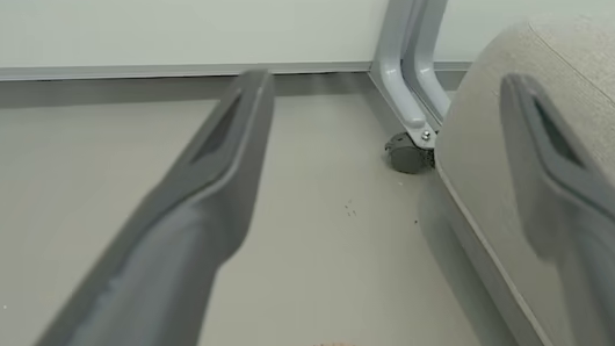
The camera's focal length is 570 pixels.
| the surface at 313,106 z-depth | 95 cm |
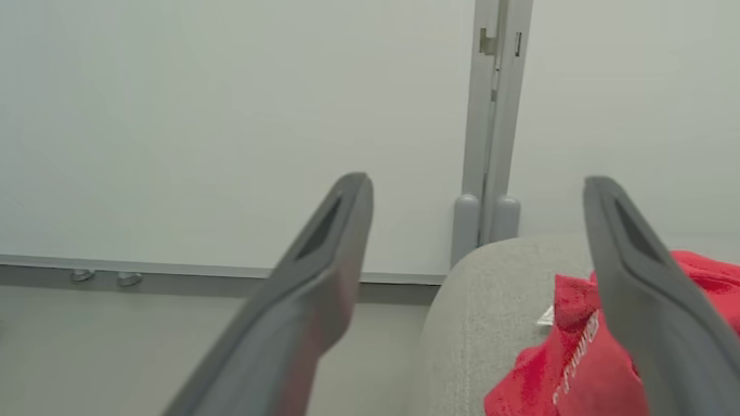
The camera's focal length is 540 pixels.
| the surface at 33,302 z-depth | 102 cm |
